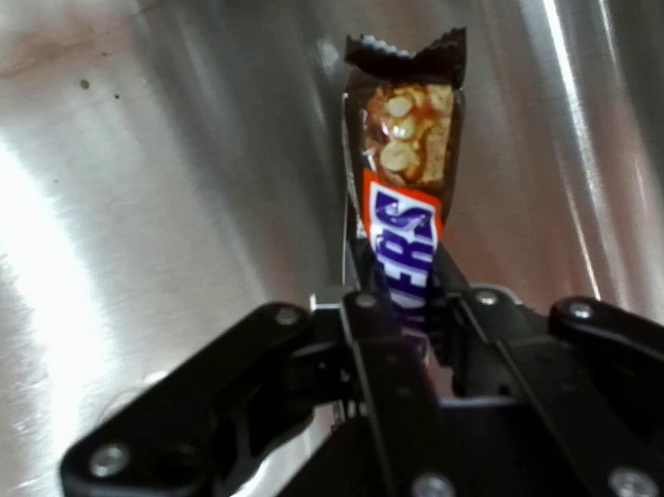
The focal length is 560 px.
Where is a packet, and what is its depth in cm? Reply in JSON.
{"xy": [402, 96], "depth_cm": 13.6}
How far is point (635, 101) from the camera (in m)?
0.181
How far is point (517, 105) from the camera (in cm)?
18.2
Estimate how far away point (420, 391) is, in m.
0.088
